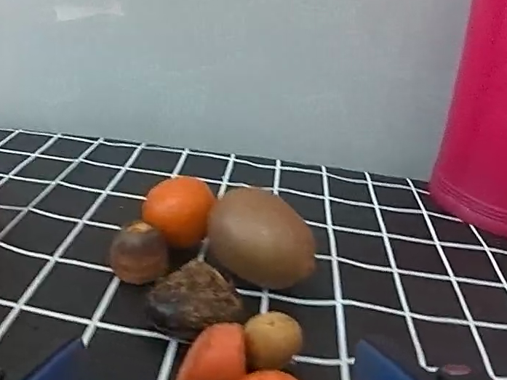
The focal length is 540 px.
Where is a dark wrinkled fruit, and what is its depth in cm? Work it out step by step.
Pixel: (194, 298)
Edge pixels: (161, 326), (230, 282)
Size in pixels = √((230 − 161)² + (326 − 282)²) = 82 px
True size ≈ 3.7 cm
Distance = focal length × true size ÷ size in pixels = 540 × 3.7 ÷ 82 = 24.4 cm
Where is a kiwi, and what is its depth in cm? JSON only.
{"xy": [262, 238], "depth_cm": 26.9}
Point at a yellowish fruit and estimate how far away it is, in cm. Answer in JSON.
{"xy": [273, 337], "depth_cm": 21.6}
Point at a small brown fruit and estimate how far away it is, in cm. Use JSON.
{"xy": [137, 256], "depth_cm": 27.3}
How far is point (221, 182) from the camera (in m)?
0.411
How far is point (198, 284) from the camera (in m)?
0.241
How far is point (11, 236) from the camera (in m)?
0.304
